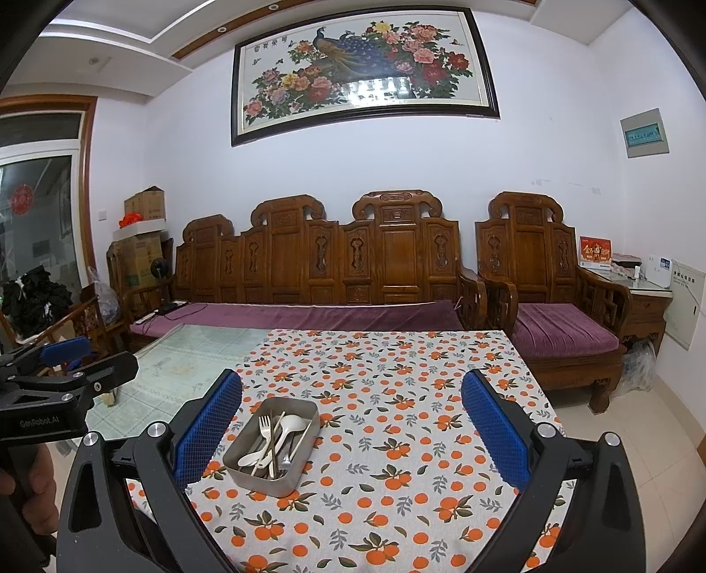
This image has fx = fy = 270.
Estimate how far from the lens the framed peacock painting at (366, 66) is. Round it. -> 1.3 meters
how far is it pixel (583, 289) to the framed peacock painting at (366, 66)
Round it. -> 1.9 meters
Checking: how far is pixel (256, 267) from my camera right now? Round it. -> 1.7 meters
